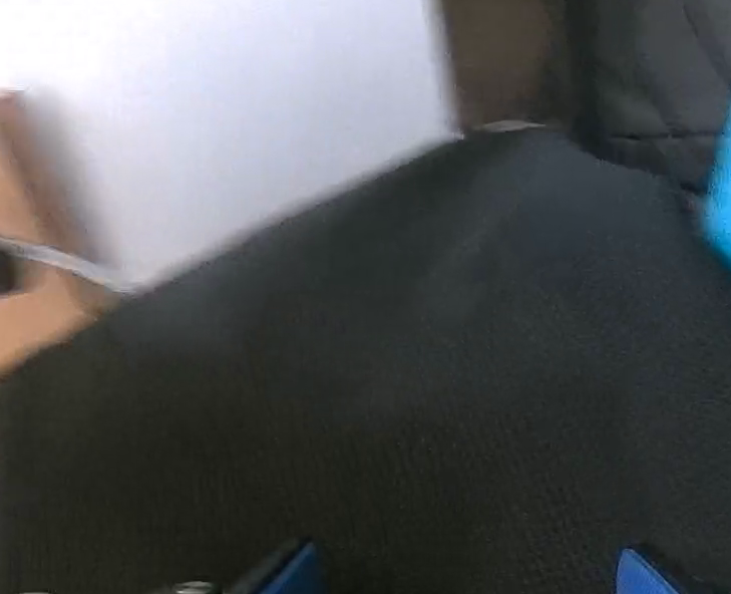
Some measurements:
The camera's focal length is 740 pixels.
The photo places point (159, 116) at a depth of 34.4 centimetres.
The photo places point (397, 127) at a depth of 37.2 centimetres.
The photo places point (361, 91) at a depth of 35.7 centimetres.
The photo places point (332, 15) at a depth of 33.7 centimetres.
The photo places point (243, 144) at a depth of 35.6 centimetres.
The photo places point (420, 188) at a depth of 30.5 centimetres.
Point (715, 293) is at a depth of 19.5 centimetres.
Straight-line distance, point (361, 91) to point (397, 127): 2.8 centimetres.
